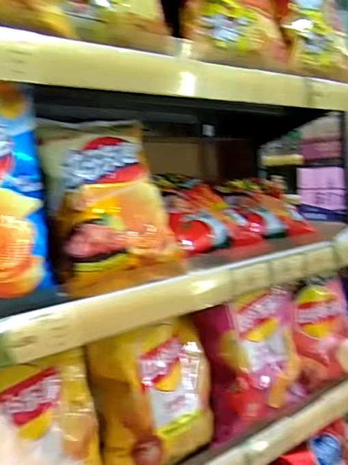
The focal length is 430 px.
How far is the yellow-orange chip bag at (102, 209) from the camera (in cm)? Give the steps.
Edge pixels: (83, 122), (124, 288)
Real size ≈ 17.8 cm
Size in the image = √((124 - 83)² + (288 - 122)²) = 171 px
Depth = focal length · real size / size in the image = 430 · 17.8 / 171 = 44.8 cm
